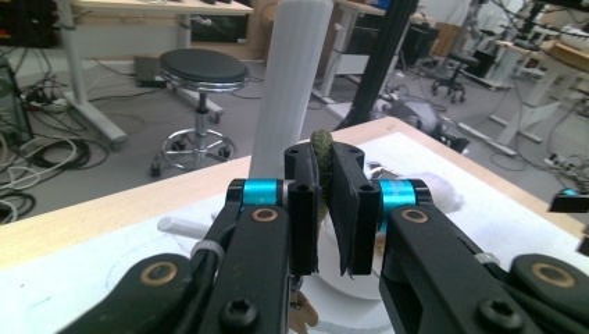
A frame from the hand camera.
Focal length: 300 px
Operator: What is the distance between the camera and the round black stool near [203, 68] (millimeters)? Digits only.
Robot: 1046
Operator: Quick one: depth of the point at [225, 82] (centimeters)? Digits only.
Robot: 103.4
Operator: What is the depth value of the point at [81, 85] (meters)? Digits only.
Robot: 1.477
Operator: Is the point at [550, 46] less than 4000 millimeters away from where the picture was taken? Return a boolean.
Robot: True
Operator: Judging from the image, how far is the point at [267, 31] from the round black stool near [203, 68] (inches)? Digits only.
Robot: 71.5
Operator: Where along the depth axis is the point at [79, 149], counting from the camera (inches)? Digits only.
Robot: 52.3
